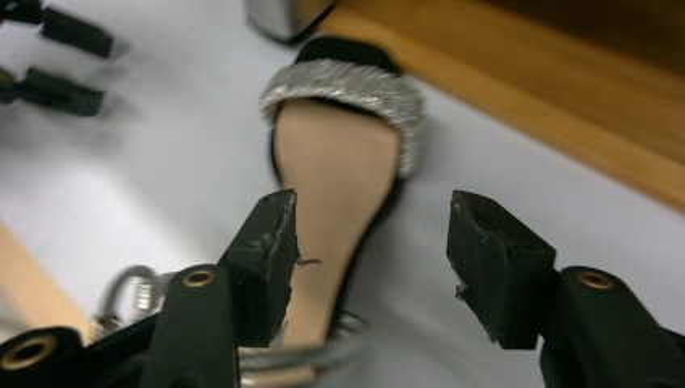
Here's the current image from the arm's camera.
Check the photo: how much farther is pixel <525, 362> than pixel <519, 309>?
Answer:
about 3.7 inches
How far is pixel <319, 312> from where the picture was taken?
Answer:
about 6.0 inches
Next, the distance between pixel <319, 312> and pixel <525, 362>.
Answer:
about 4.0 inches
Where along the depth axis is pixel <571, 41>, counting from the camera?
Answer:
about 8.8 inches
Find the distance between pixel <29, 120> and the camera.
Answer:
about 10.3 inches
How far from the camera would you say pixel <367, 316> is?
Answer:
about 7.1 inches
